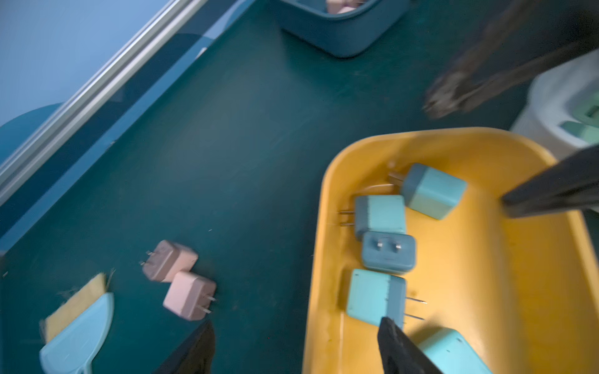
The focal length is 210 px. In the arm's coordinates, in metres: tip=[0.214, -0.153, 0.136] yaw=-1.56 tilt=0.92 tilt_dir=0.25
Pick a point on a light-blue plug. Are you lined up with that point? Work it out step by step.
Light-blue plug: at (433, 190)
Spot straight below the gripper: (326, 308)
Error right in the picture ≈ 0.095 m
Error up in the picture ≈ 0.084 m
Picture right, in the arm's axes = (cos(yaw), sin(yaw)) = (cos(-1.56), sin(-1.56)) = (0.011, -1.000)
Picture up, in the arm's axes = (-sin(yaw), cos(yaw)) = (1.000, 0.011)
Move = error right * picture right + error up * picture up = 0.095 * (0.011, -1.000) + 0.084 * (1.000, 0.011) = (0.085, -0.094) m
Target = tip + move = (0.214, -0.153) + (0.085, -0.094) = (0.299, -0.247) m
Length of the move = sqrt(0.085^2 + (-0.094)^2) = 0.127 m
Lined up (within 0.02 m)? 0.127 >= 0.02, so no
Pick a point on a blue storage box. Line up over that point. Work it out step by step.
Blue storage box: at (344, 33)
Spot straight below the gripper: (326, 308)
Error right in the picture ≈ 0.043 m
Error up in the picture ≈ 0.314 m
Picture right, in the arm's axes = (cos(yaw), sin(yaw)) = (cos(-1.56), sin(-1.56)) = (0.011, -1.000)
Picture up, in the arm's axes = (-sin(yaw), cos(yaw)) = (1.000, 0.011)
Move = error right * picture right + error up * picture up = 0.043 * (0.011, -1.000) + 0.314 * (1.000, 0.011) = (0.314, -0.040) m
Target = tip + move = (0.214, -0.153) + (0.314, -0.040) = (0.528, -0.193) m
Length of the move = sqrt(0.314^2 + (-0.040)^2) = 0.317 m
Already lined up (within 0.02 m)? 0.317 >= 0.02, so no
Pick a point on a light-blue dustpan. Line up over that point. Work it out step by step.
Light-blue dustpan: at (67, 355)
Spot straight below the gripper: (326, 308)
Error right in the picture ≈ -0.353 m
Error up in the picture ≈ -0.056 m
Picture right, in the arm's axes = (cos(yaw), sin(yaw)) = (cos(-1.56), sin(-1.56)) = (0.011, -1.000)
Picture up, in the arm's axes = (-sin(yaw), cos(yaw)) = (1.000, 0.011)
Move = error right * picture right + error up * picture up = -0.353 * (0.011, -1.000) + (-0.056) * (1.000, 0.011) = (-0.060, 0.352) m
Target = tip + move = (0.214, -0.153) + (-0.060, 0.352) = (0.154, 0.199) m
Length of the move = sqrt((-0.060)^2 + 0.352^2) = 0.357 m
Already lined up (within 0.02 m)? 0.357 >= 0.02, so no
